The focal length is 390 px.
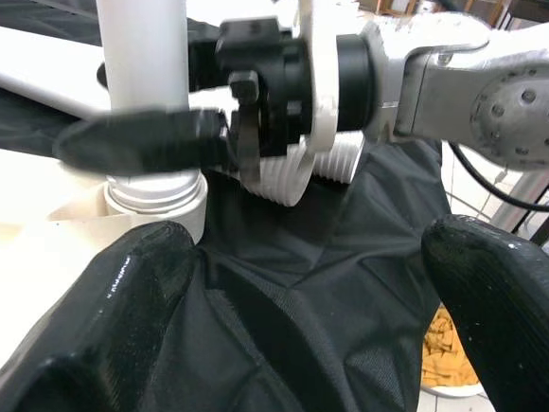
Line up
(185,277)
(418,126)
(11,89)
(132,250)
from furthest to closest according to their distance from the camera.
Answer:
(11,89) > (418,126) > (185,277) > (132,250)

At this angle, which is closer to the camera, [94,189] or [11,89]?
[94,189]

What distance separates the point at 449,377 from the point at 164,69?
0.963 m

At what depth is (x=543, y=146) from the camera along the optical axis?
17.1 centimetres

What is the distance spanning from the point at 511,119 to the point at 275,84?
107mm

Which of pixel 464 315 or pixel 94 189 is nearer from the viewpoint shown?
pixel 464 315

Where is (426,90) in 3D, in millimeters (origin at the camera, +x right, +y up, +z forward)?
(70, 53, 175)

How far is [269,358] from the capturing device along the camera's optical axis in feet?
0.539

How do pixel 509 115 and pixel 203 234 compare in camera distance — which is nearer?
pixel 509 115

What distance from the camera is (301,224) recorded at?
0.241m

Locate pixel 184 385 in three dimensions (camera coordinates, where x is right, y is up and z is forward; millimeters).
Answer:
(-35, -70, 149)

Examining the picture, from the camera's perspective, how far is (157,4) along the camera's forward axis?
16.4cm

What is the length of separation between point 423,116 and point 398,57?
0.033 m

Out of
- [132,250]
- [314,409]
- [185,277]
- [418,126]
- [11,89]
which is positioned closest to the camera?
[132,250]

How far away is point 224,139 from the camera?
166mm

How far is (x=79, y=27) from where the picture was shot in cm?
44.3

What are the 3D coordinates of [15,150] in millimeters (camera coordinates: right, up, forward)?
(-169, 36, 248)

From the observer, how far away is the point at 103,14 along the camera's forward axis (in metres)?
0.169

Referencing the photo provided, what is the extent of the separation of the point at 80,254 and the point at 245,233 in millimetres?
89

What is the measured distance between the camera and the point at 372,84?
0.174m

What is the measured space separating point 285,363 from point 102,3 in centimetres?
17.6

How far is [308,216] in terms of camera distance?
0.815 ft
